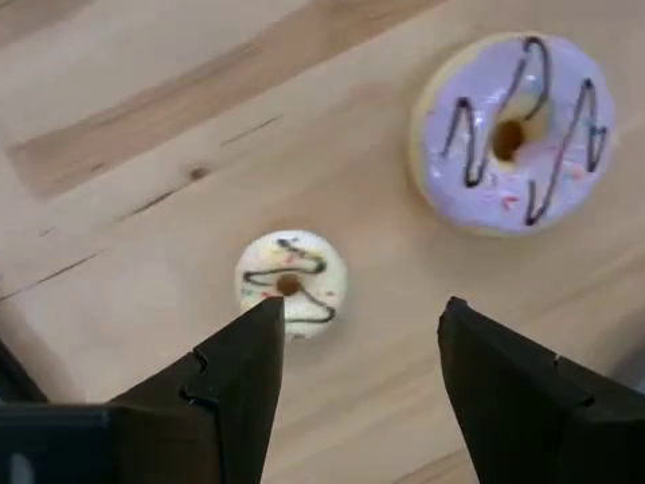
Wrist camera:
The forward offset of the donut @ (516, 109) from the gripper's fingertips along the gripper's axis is 7.5 centimetres.
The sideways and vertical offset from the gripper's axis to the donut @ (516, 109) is 6.0 centimetres right and 4.8 centimetres up.
